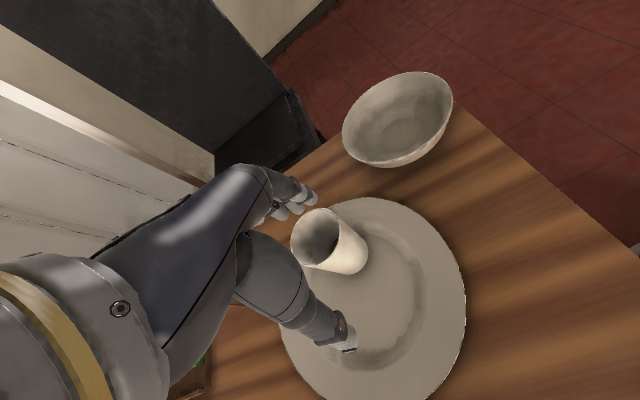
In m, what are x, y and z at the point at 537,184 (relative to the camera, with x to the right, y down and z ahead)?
(0.226, -0.016, 0.246)

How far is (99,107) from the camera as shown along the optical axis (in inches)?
47.62

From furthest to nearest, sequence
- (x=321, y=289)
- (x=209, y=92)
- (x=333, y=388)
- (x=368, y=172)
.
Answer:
(x=209, y=92), (x=368, y=172), (x=321, y=289), (x=333, y=388)

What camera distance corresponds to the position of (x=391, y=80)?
0.353 m

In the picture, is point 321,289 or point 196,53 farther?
point 196,53

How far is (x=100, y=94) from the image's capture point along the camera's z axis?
125.7cm

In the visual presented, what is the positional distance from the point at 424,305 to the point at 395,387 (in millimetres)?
82

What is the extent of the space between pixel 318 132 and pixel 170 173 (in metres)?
0.872

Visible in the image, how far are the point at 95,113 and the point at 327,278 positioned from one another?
1.505m

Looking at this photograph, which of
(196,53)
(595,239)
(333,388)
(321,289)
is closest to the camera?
(595,239)

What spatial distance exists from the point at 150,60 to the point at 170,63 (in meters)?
0.061

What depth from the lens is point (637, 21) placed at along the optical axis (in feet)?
3.001

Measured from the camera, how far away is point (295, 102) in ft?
3.375

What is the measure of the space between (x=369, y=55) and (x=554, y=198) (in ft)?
5.972

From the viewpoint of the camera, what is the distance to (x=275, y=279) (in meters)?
0.098

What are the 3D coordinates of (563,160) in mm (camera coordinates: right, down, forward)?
(893, -145, 867)

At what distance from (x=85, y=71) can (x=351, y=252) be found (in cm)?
112.5

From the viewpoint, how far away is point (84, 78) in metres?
1.227

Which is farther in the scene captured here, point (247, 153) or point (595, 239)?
point (247, 153)

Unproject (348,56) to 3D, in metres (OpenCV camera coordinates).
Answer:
(0.223, -1.124, 1.853)

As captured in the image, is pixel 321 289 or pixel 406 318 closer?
pixel 406 318

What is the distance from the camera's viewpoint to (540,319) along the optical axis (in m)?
0.207

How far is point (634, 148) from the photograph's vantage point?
2.556 ft
